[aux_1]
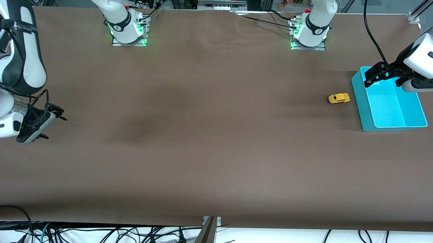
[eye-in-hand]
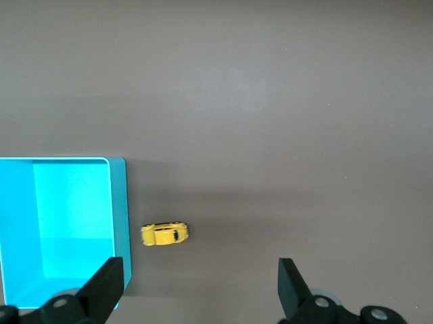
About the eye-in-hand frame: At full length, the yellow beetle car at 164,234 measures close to 10.1cm.
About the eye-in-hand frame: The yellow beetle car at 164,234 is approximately 4.6cm in width.
